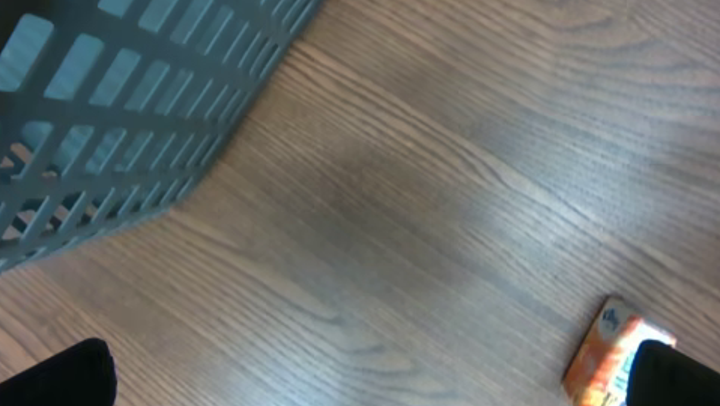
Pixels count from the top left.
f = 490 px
Camera-wise, pixel (203, 385) or pixel (6, 121), which is closer? Tell me briefly. -> That's pixel (6, 121).
Camera-wise, pixel (647, 331) or pixel (466, 393), which is closer? Tell me briefly. -> That's pixel (647, 331).
Give me the depth of pixel (565, 331). Answer in metres. Tell me briefly. -> 0.345 meters from the camera.
